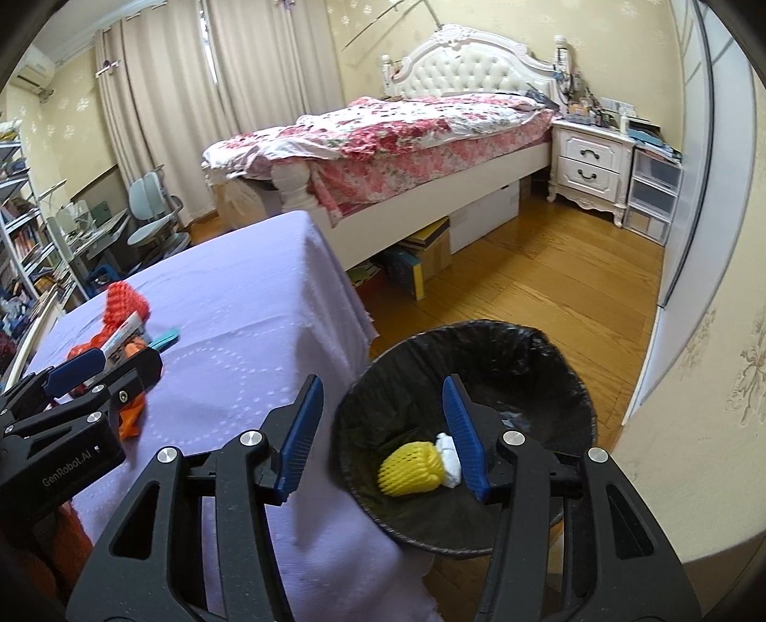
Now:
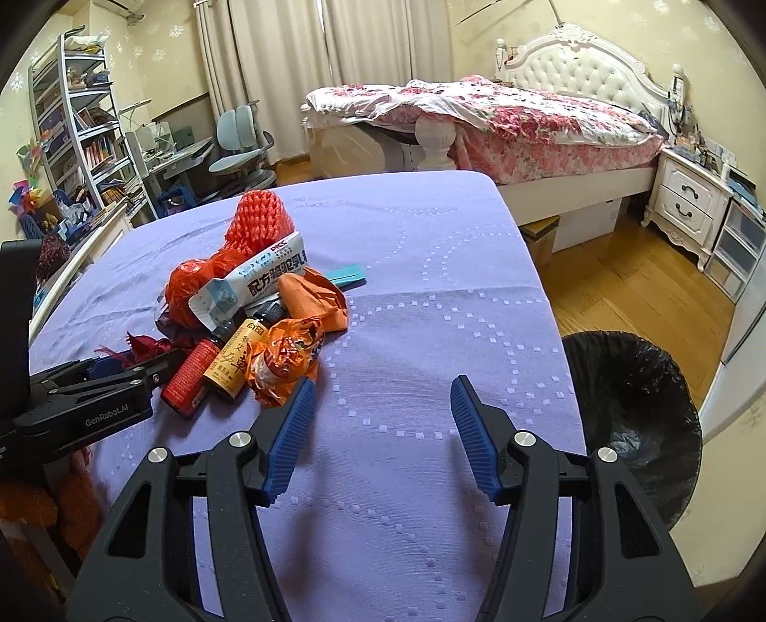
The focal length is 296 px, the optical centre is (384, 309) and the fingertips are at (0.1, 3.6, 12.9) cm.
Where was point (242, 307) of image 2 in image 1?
[108, 374]
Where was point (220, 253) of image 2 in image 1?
[96, 336]
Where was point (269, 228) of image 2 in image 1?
[122, 311]
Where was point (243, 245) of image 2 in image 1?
[113, 326]
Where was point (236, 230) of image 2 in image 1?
[107, 316]
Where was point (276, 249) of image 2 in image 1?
[123, 328]
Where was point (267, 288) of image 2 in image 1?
[121, 357]
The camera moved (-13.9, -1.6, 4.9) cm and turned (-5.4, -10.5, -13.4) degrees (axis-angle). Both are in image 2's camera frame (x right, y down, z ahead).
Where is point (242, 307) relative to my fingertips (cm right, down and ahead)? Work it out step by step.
In image 1: (108, 374)
Lens distortion: too large to triangulate
Depth by eye ≈ 19.2 cm
Right of the camera ≈ -10.0 cm
Down from the camera ≈ -0.1 cm
From the fingertips = (right, down, depth) − fingertips = (-10.0, -0.1, 19.2) − (0.1, 3.6, 12.9) = (-10.1, -3.7, 6.3) cm
Is that point where the fingertips would close? no
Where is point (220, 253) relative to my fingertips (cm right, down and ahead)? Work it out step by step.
In image 1: (96, 336)
Lens distortion: too large to triangulate
Depth by eye ≈ 20.7 cm
Right of the camera ≈ -13.0 cm
Down from the camera ≈ -4.5 cm
From the fingertips = (right, down, depth) − fingertips = (-13.0, -4.5, 20.7) − (0.1, 3.6, 12.9) = (-13.1, -8.1, 7.8) cm
Is that point where the fingertips would close? no
